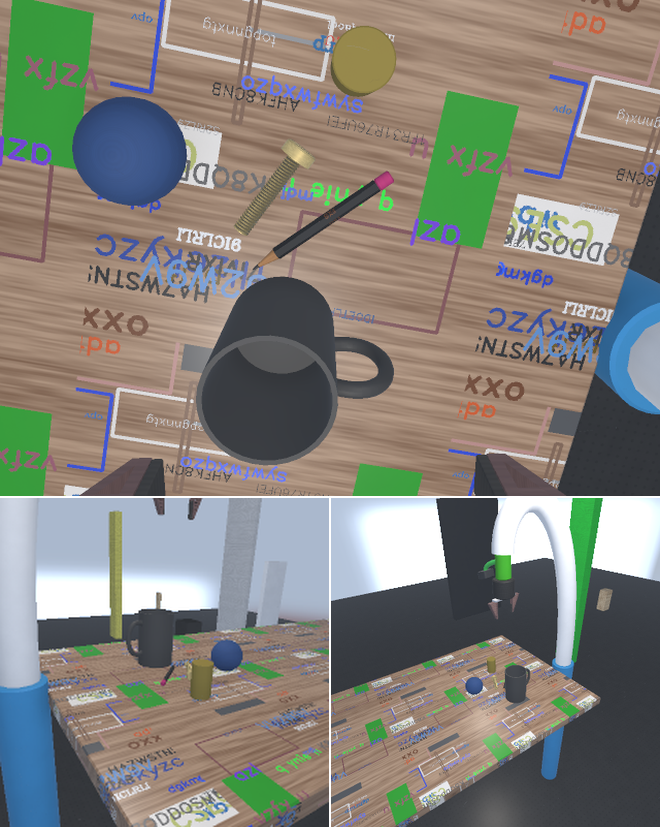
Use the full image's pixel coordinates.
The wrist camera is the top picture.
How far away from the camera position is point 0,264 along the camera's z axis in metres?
0.407

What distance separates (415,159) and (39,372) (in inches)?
12.34

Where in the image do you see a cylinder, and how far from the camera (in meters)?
(362, 61), 0.321 meters

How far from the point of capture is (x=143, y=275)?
0.410 m

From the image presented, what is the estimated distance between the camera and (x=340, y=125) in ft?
1.276

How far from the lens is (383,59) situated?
0.321m

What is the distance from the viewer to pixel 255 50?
378mm

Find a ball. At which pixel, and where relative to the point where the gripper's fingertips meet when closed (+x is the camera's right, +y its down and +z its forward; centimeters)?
(129, 151), offset (-11.1, -10.2, 20.6)

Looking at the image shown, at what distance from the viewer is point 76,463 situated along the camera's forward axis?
0.442 metres

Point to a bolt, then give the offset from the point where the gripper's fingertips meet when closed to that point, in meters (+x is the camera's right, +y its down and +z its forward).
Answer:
[275,185], offset (-0.035, -0.089, 0.261)

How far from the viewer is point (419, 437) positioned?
44.2cm

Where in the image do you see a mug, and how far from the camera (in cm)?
[279,379], 41.4 cm

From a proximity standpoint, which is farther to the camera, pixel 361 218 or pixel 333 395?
pixel 361 218

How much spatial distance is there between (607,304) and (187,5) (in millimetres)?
361

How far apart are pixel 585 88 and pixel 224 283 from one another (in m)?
0.284

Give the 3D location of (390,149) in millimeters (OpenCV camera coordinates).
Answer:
(42, -68, 393)

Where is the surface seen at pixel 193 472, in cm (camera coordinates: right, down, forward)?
(-10.5, 17.3, 44.6)

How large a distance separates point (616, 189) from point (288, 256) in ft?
0.780

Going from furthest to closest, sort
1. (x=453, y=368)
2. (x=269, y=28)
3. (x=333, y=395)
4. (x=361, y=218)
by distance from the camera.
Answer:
1. (x=453, y=368)
2. (x=361, y=218)
3. (x=269, y=28)
4. (x=333, y=395)

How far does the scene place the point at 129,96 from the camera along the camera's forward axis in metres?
0.383

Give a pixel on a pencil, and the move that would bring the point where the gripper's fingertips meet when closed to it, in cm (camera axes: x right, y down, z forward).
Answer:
[328, 218], offset (0.1, -6.8, 27.3)

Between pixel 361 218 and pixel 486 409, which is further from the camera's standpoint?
pixel 486 409
